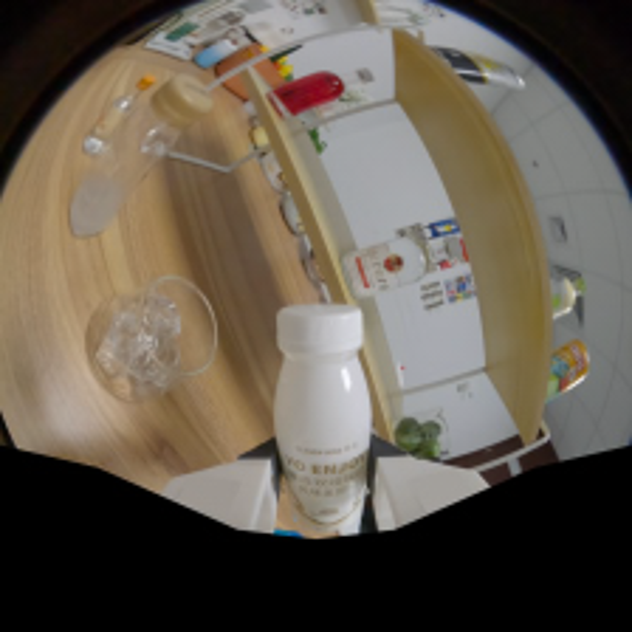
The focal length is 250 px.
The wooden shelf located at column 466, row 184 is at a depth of 208 mm.
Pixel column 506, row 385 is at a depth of 248 mm.
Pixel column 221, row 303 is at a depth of 286 mm.
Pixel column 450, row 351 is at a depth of 1975 mm.
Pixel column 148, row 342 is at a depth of 109 mm.
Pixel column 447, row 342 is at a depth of 1963 mm.
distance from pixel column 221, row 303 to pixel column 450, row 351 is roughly 2166 mm
